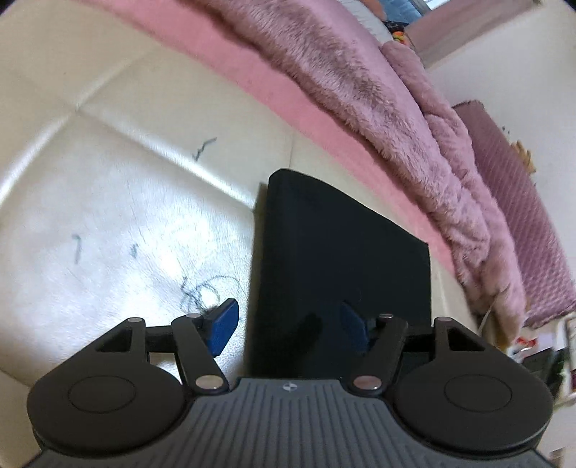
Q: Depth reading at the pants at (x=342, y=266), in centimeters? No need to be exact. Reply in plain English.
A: Seen from the camera, the pants at (x=342, y=266) lie at a depth of 21 centimeters.
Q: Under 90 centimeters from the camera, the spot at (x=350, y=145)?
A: yes
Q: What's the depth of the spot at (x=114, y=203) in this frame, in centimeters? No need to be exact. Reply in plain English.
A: The photo places the spot at (x=114, y=203) at a depth of 14 centimeters.
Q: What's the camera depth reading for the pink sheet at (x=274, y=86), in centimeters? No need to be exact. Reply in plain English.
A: Measured from the camera, the pink sheet at (x=274, y=86) is 31 centimeters away.
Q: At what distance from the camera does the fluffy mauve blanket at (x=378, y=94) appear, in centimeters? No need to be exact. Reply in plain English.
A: As far as I can tell, the fluffy mauve blanket at (x=378, y=94) is 36 centimeters from the camera.
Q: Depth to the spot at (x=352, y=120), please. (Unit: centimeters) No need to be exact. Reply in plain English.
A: The photo places the spot at (x=352, y=120) at a depth of 37 centimeters.
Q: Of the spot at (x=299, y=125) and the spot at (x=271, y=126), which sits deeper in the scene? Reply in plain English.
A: Of the two, the spot at (x=299, y=125) and the spot at (x=271, y=126), the farther is the spot at (x=299, y=125).
